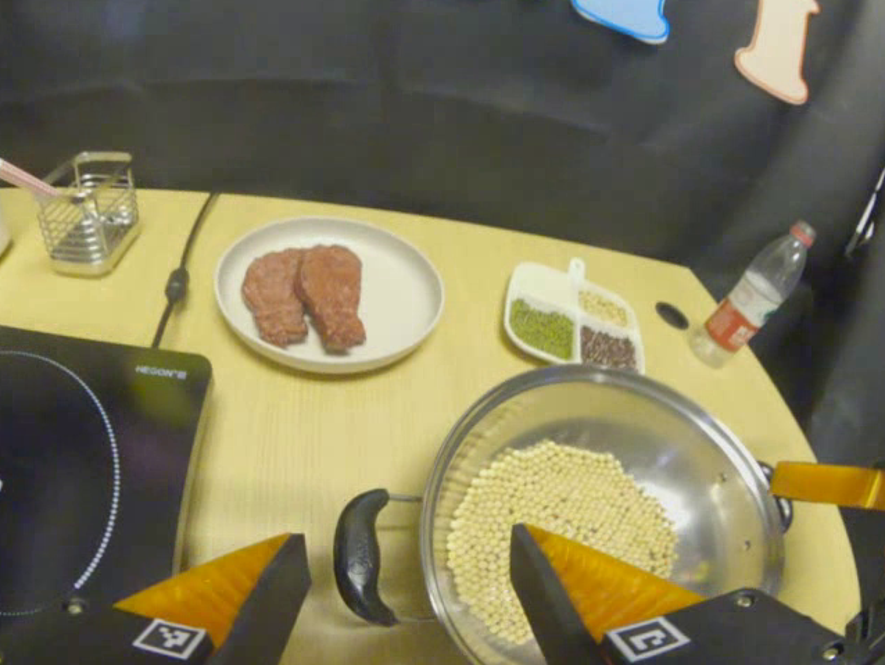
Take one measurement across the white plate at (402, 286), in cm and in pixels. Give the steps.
True size ~ 21.3 cm
Edges: (215, 295), (443, 295)
Size in pixels = 443 - 215 = 228 px
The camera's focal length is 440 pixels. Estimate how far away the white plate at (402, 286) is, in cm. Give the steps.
Distance = focal length * true size / size in pixels = 440 * 21.3 / 228 = 41.1 cm
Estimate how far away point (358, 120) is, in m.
0.498
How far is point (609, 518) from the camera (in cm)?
27.6
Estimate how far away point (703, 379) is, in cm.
46.1
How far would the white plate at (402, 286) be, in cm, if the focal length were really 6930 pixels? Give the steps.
Distance = focal length * true size / size in pixels = 6930 * 21.3 / 228 = 647.4 cm
